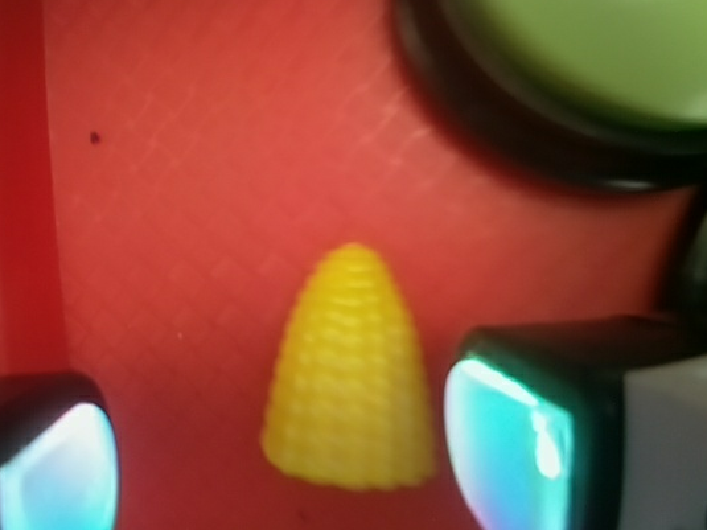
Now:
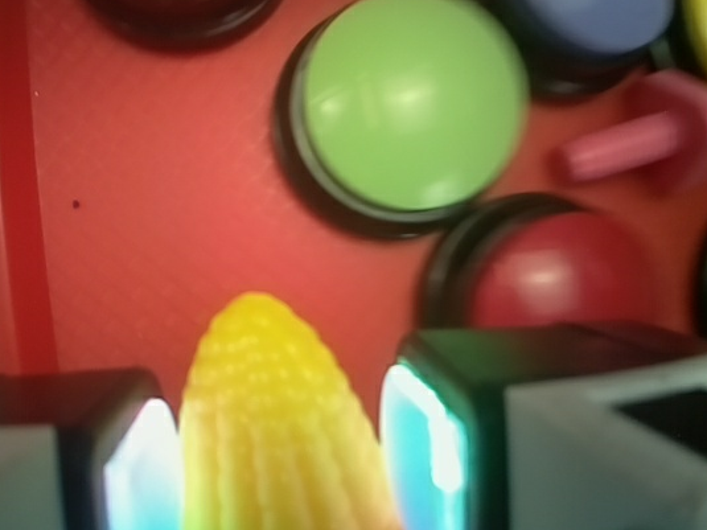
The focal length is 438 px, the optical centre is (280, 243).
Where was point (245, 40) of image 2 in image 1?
out of view
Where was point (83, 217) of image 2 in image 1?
[104, 156]
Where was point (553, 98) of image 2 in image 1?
out of view
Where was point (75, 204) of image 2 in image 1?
[94, 137]
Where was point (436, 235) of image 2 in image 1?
[689, 193]
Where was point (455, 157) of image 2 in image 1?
out of view
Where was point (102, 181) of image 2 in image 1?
[130, 103]
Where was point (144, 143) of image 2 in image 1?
[190, 41]
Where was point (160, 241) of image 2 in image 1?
[211, 192]
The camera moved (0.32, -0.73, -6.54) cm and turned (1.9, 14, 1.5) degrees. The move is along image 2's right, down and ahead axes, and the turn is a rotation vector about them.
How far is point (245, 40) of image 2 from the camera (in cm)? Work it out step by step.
Same point in image 1: out of view, so can't triangulate
Depth by eye ~ 16.3 cm
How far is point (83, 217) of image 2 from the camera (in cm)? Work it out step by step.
Same point in image 1: (104, 156)
Lens distortion: small
Corrected for the turn = (104, 156) rotated by (-1.9, -14, -1.5) degrees = (-38, 166)
Shift in x = -38 - 83 = -121 px
Pixels from centre = -38 - 280 = -318 px
Depth = (focal length * move right - pixels from centre * move ahead) / shift = (438 * 0.32 - (-318) * (-6.54)) / (-121) = (140.16 - 2079.72) / (-121) = -1939.56 / (-121) = 16.0 cm
